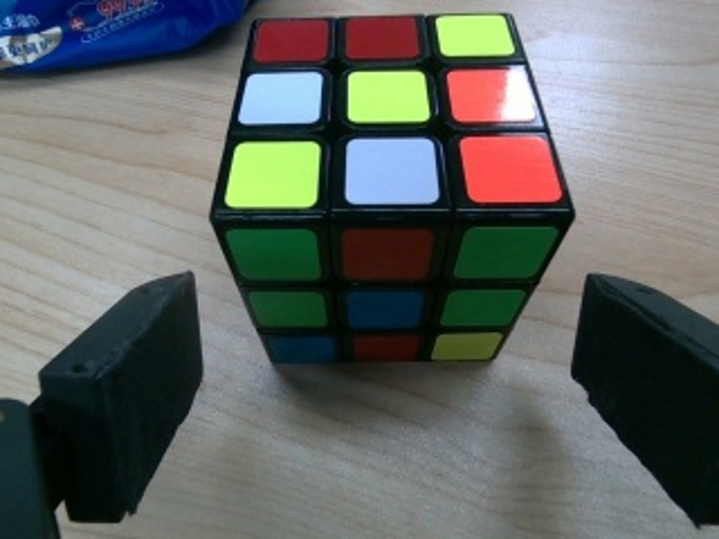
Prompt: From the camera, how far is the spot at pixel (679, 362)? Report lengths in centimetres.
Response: 6.7 centimetres.

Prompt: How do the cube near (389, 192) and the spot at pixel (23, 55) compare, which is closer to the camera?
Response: The cube near (389, 192).

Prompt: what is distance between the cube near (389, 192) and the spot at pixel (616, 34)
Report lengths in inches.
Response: 6.9 inches.

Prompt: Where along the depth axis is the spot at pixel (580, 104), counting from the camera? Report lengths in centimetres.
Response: 17.3 centimetres.

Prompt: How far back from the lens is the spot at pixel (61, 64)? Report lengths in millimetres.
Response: 183 millimetres.

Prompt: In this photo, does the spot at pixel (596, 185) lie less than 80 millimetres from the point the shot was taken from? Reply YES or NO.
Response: NO.

